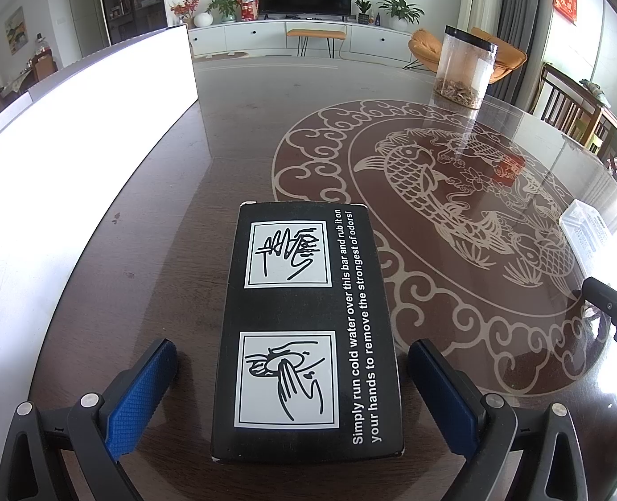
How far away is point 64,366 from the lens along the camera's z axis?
0.306 ft

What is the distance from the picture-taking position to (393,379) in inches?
2.97

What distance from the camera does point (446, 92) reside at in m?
0.329

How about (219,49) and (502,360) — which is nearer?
(502,360)

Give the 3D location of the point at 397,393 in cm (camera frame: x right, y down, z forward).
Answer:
(2.8, 4.3, 7.2)

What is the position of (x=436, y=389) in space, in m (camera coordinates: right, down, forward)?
(0.047, 0.049, 0.082)

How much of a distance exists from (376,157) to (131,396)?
215mm

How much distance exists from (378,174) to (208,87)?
274mm

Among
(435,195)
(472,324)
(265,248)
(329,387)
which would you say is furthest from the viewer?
(435,195)

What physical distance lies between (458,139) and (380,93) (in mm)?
122

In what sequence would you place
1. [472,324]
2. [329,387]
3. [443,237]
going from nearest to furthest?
[329,387] → [472,324] → [443,237]

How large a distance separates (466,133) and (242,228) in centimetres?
29.0

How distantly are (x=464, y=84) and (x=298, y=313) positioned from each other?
42.1 cm

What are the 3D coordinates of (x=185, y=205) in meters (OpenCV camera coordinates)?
(-0.079, -0.030, 0.164)

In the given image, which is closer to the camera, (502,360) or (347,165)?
(502,360)

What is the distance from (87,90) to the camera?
0.110m

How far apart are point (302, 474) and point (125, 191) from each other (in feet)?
0.700

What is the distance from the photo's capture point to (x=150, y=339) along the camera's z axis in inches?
4.33

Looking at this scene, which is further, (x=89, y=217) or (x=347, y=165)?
(x=347, y=165)

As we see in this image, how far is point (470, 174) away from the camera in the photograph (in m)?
0.205

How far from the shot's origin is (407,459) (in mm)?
84

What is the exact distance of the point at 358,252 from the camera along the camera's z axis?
103 mm

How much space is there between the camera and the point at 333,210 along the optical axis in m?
0.115
